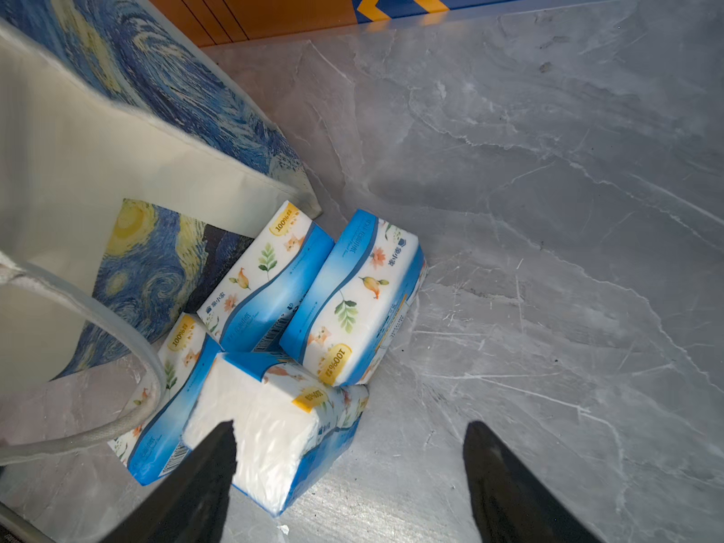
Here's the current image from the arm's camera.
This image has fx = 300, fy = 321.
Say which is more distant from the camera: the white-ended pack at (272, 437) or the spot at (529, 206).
the spot at (529, 206)
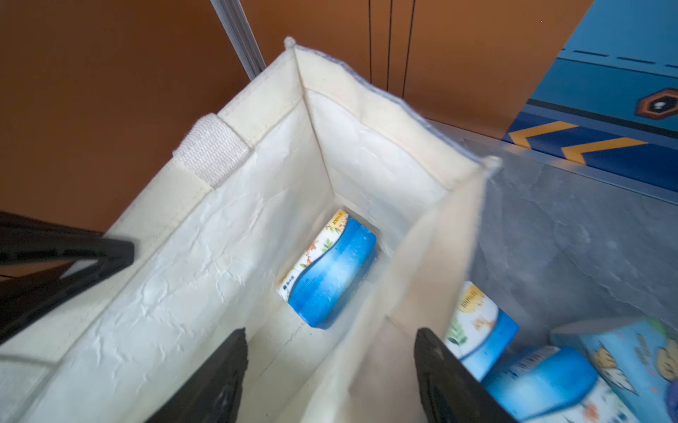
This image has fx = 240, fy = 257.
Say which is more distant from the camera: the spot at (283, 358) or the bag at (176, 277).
the spot at (283, 358)
